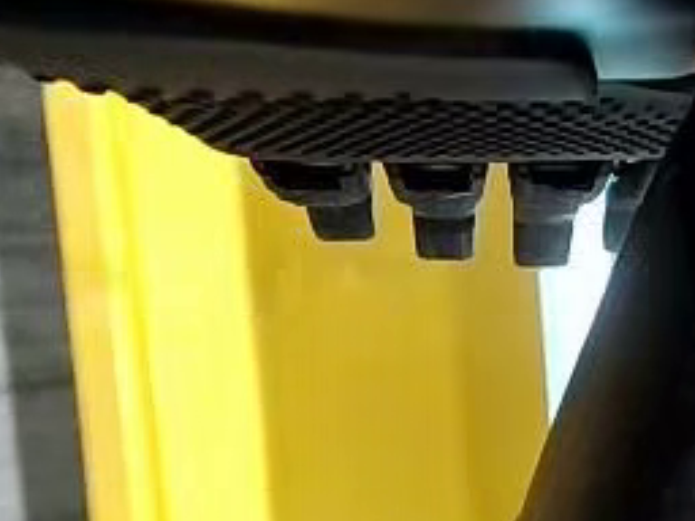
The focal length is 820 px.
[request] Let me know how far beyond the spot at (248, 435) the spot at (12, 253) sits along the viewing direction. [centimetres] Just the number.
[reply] 10.0
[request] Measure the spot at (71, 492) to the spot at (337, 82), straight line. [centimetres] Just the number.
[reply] 65.6
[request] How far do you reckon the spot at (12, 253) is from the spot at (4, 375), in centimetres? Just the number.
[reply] 8.7
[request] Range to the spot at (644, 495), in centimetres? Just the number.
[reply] 6.9
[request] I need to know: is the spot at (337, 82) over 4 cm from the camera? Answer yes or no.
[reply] Yes.
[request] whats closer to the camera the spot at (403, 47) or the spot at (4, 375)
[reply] spot at (403, 47)
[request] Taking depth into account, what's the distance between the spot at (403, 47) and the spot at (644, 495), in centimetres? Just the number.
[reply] 4.3
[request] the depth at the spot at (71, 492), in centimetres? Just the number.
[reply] 67.0
